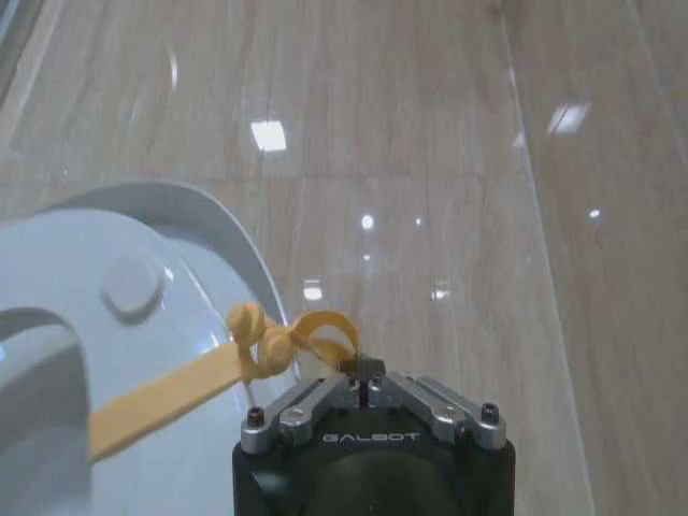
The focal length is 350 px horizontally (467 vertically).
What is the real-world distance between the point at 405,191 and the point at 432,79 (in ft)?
0.79

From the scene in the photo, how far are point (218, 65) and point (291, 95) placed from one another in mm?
205

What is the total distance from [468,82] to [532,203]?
0.26 meters

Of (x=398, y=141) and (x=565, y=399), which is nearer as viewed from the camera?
(x=565, y=399)

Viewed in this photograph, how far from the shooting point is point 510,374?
59.4cm

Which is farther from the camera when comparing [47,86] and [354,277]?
[47,86]

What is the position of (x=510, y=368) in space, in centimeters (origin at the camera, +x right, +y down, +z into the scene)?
(28.1, 13.7, 59.7)

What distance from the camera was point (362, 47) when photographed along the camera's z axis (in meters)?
0.85

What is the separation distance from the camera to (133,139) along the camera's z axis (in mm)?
801

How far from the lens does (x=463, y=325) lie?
621mm

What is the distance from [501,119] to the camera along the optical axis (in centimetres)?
75.6

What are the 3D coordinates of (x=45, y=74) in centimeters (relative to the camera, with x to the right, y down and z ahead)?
(-77.2, -35.8, 88.2)

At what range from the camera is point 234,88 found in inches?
32.38

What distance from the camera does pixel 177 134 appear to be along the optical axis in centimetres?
79.3

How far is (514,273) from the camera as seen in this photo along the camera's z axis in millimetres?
648

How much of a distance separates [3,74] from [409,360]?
1.11 metres
